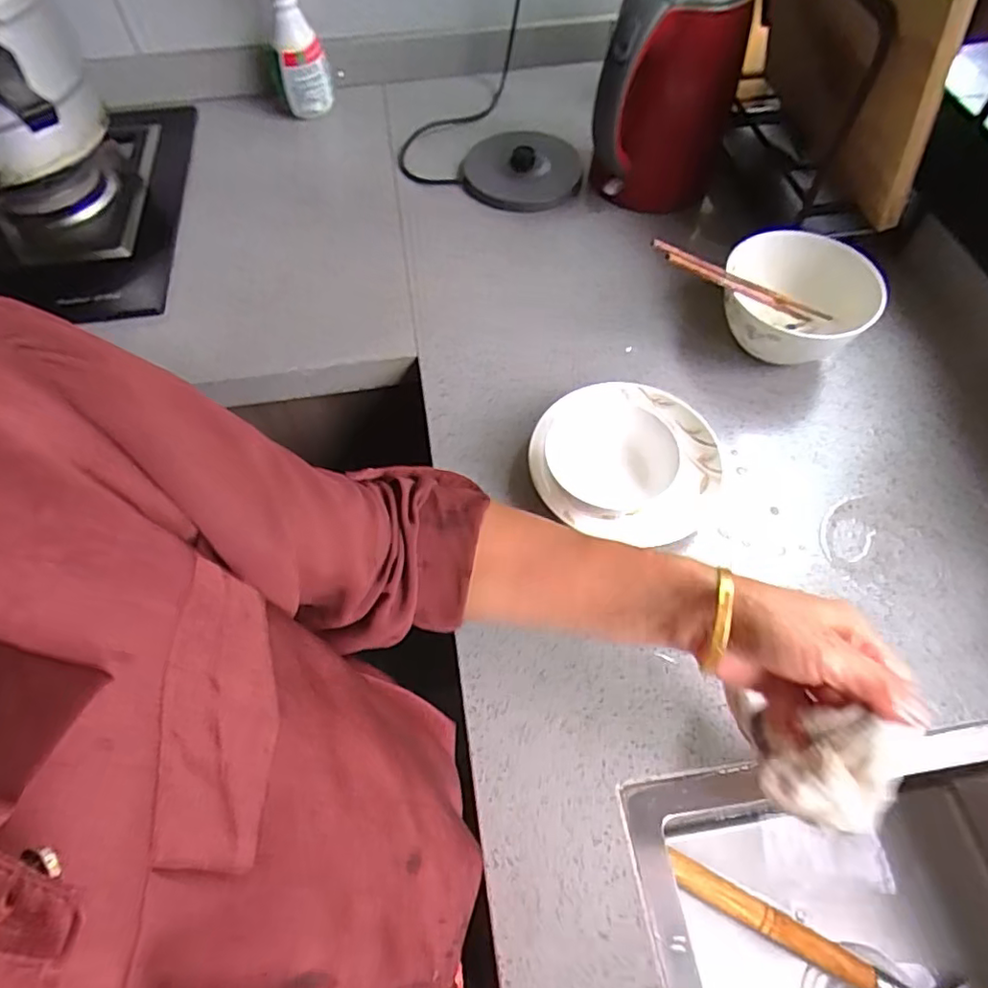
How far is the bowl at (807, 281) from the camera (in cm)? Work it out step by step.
Endpoints: (723, 296), (888, 296)
Actual size ~ 17.7 cm
Size in the image = 888 - 723 = 165 px
Focal length ~ 610 px
Depth = focal length * actual size / size in the image = 610 * 17.7 / 165 = 65.4 cm
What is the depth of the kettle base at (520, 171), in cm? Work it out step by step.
Endpoints: (458, 171), (583, 171)
Actual size ~ 17.4 cm
Size in the image = 583 - 458 = 125 px
Depth = focal length * actual size / size in the image = 610 * 17.4 / 125 = 84.9 cm
